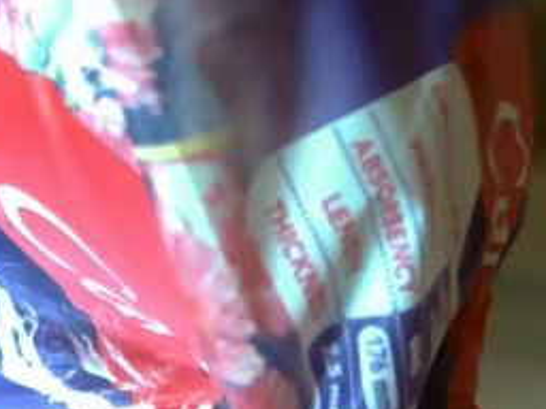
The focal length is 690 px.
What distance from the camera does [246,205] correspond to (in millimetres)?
66

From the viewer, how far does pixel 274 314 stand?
6.7 cm

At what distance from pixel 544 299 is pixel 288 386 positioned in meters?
0.148

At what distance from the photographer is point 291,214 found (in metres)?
0.066

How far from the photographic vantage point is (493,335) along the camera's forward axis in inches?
8.21

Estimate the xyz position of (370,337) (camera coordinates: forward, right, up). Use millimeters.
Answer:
(66, 9, -13)

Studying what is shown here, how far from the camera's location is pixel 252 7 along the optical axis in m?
0.065

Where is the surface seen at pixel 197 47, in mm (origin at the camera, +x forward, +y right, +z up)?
(65, -7, 15)

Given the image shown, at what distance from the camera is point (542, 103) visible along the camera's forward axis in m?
0.185

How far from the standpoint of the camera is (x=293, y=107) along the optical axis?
6.6 centimetres

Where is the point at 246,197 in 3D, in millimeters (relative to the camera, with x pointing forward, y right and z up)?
(66, -2, 1)

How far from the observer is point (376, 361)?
6.6cm

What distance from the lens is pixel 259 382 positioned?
67 mm
